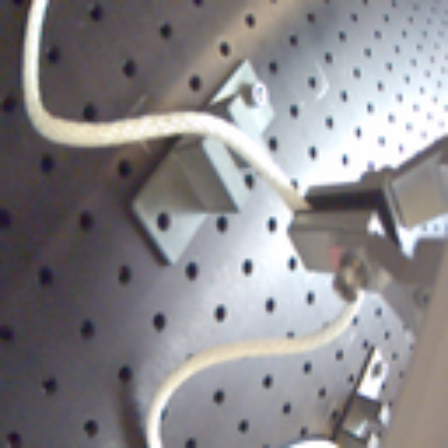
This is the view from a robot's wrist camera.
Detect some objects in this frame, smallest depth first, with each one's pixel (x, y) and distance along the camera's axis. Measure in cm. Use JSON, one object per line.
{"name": "gray metal bracket", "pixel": [201, 176], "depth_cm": 16.2}
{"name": "gray metal bracket", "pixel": [365, 414], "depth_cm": 26.1}

